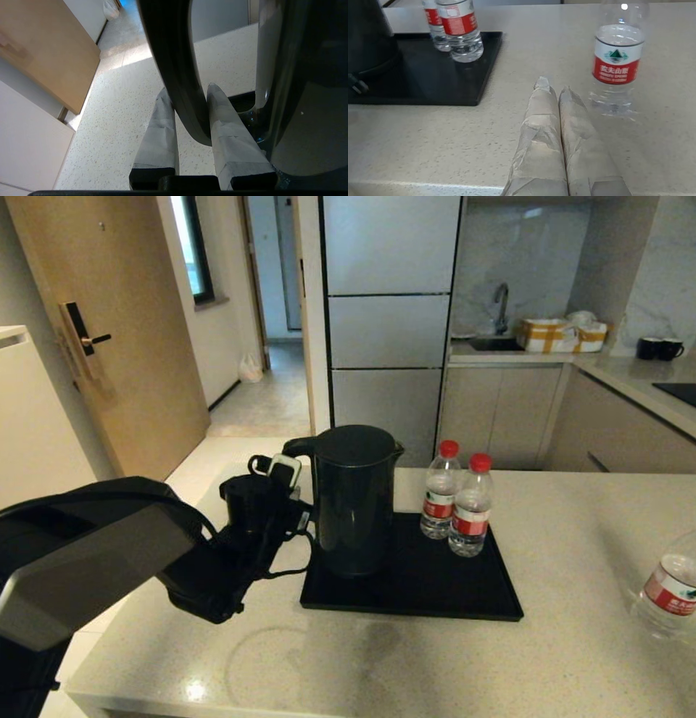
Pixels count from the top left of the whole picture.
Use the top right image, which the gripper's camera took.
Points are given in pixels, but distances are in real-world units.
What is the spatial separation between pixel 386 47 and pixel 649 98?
18.98 inches

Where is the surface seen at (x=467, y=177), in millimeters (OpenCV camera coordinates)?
(-68, 99, 349)

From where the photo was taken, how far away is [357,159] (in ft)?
1.261

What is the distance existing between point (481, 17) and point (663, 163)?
1.813 feet

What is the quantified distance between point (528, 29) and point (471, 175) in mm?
407

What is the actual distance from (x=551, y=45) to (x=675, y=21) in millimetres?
300

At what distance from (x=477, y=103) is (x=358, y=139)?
180mm

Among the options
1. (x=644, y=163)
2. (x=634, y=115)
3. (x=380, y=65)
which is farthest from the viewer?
(x=380, y=65)

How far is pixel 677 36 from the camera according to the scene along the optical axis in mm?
585

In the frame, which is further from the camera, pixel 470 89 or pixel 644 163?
pixel 470 89

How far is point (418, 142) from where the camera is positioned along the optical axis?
0.402m

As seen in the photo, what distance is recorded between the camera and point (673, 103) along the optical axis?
429 mm

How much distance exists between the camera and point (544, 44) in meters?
0.599

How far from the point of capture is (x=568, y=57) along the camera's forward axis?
0.551m

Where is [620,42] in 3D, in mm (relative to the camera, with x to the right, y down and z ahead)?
(119, -67, 341)

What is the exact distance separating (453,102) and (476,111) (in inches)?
1.61

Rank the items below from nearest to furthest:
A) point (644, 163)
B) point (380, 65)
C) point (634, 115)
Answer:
1. point (644, 163)
2. point (634, 115)
3. point (380, 65)

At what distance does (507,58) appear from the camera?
1.854ft

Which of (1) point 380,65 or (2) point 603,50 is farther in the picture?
(1) point 380,65

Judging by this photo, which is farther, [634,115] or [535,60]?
[535,60]

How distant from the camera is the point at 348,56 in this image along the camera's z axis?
0.517 m

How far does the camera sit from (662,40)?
57.9 cm

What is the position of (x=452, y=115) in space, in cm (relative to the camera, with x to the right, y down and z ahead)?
(-10.8, 2.9, 44.2)
